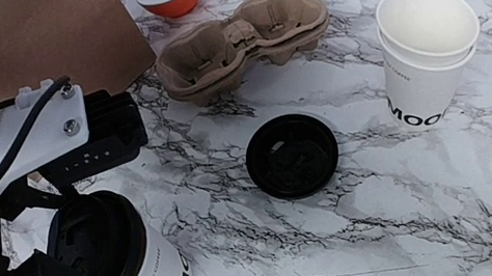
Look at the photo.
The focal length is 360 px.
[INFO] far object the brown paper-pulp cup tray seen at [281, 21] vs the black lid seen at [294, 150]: The brown paper-pulp cup tray.
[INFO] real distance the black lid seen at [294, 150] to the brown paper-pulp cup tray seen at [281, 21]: 7.6 inches.
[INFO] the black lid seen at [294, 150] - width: 3.5 inches.
